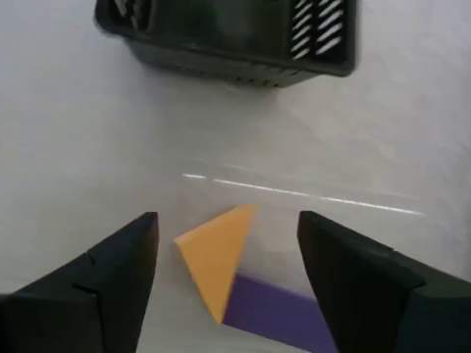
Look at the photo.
What's the left-right and up-down distance between where the gripper is pointing and the purple block? In cm, please.
Answer: 2.8 to the right and 7.3 down
What's the left-right and up-down distance between where the gripper is pointing and the orange wedge? In cm, please.
Answer: 0.5 to the left and 3.0 down
How far apart are the fingertips and the black basket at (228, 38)? In cm, please.
Answer: 12.5
How far does the TCP still need to travel forward to reach the level of the orange wedge? In cm, please.
Answer: 2.7
how far away is the purple block from the camera in this shot
In cm, please.
Answer: 16.9
